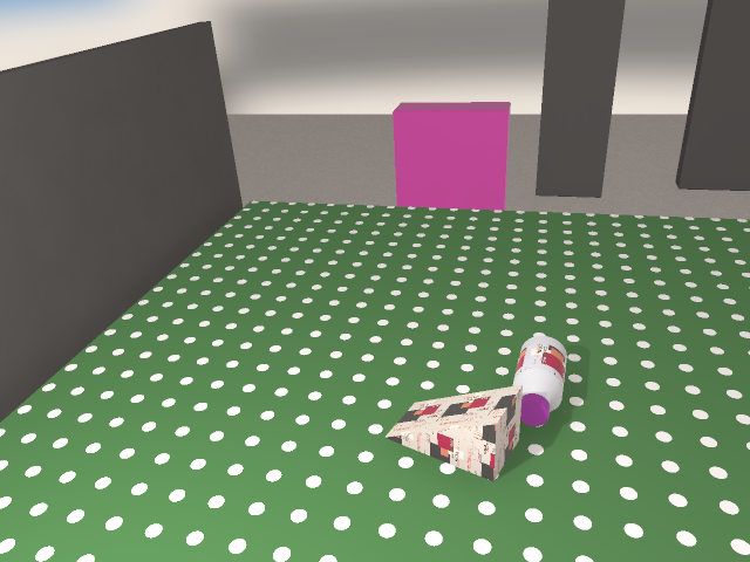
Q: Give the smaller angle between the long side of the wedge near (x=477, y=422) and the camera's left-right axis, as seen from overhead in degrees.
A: About 33 degrees.
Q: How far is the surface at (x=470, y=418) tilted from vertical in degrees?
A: About 60 degrees.
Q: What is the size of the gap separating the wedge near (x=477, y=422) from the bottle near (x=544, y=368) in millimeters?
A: About 11 millimetres.
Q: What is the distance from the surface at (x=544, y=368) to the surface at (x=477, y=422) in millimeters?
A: About 115 millimetres.
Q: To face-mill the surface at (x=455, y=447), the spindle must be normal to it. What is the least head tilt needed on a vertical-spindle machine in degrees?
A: About 90 degrees.
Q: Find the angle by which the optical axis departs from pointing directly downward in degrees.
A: About 62 degrees.
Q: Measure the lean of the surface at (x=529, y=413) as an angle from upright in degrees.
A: About 0 degrees.
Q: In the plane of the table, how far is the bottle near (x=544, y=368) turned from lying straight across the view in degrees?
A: About 71 degrees.
